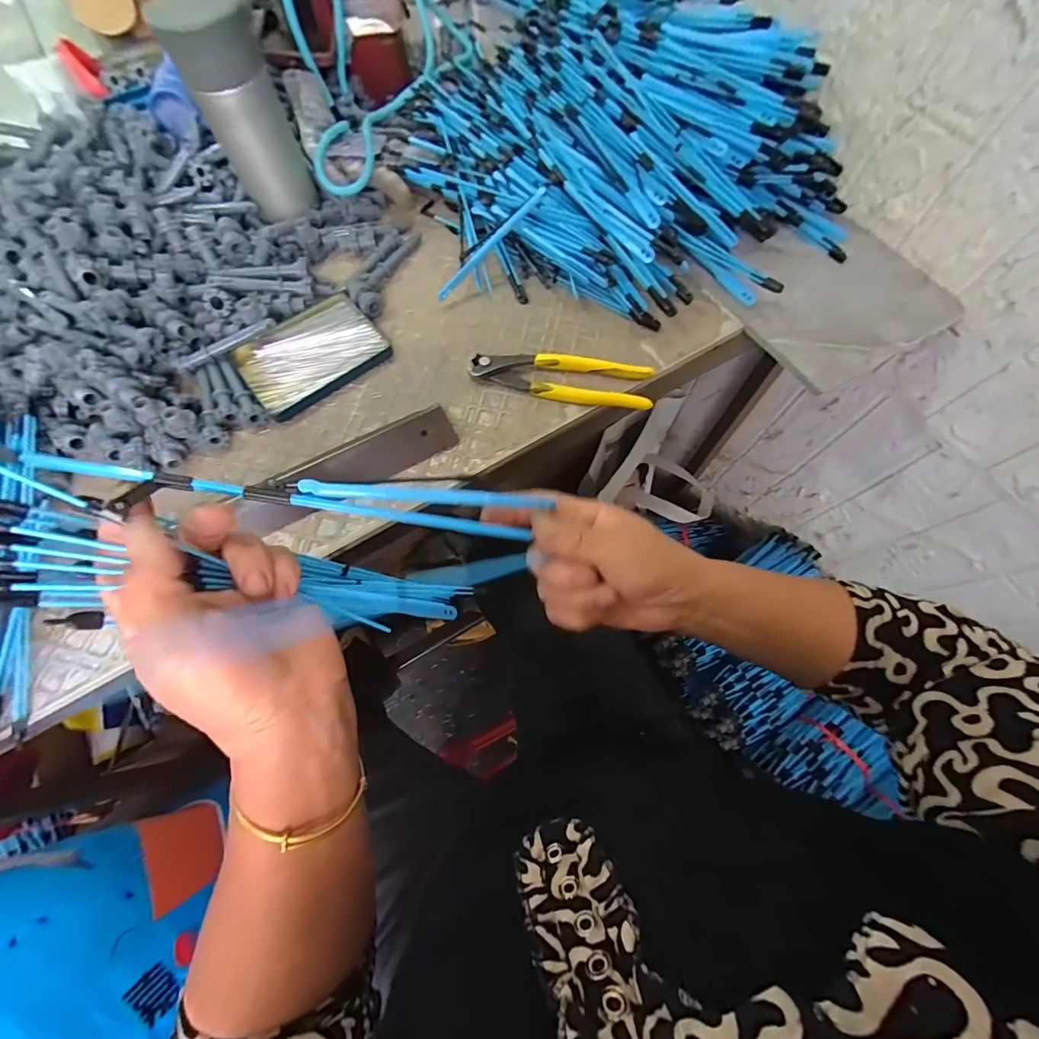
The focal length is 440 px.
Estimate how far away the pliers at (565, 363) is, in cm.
40.3
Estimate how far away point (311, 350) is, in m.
0.42
